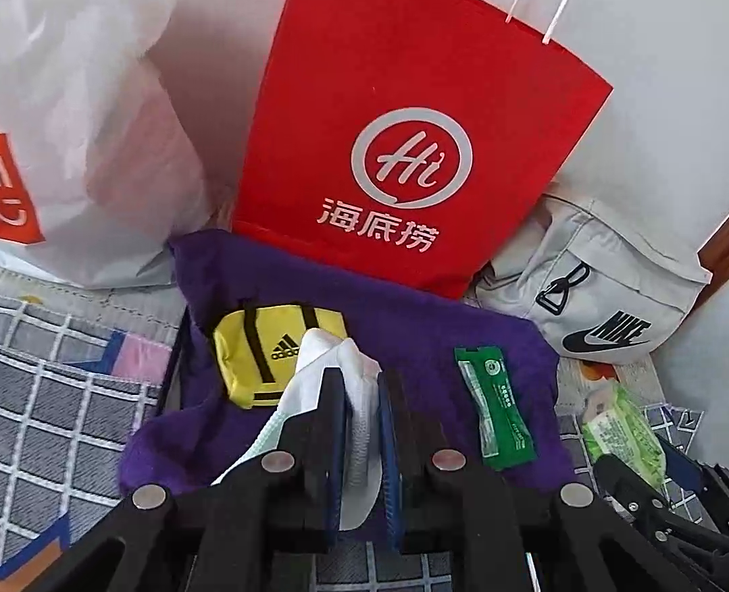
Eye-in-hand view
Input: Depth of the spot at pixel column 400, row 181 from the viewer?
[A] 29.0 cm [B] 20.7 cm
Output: [A] 29.0 cm
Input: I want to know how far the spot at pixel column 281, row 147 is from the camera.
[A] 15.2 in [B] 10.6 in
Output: [B] 10.6 in
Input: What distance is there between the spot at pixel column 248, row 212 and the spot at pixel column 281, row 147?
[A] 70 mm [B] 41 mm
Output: [A] 70 mm
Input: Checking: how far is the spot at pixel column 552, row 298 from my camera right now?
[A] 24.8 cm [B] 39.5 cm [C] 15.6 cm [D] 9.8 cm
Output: [B] 39.5 cm
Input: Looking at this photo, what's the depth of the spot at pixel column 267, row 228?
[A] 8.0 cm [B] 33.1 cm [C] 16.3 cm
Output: [B] 33.1 cm
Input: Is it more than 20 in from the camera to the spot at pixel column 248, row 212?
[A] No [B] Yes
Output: [A] No
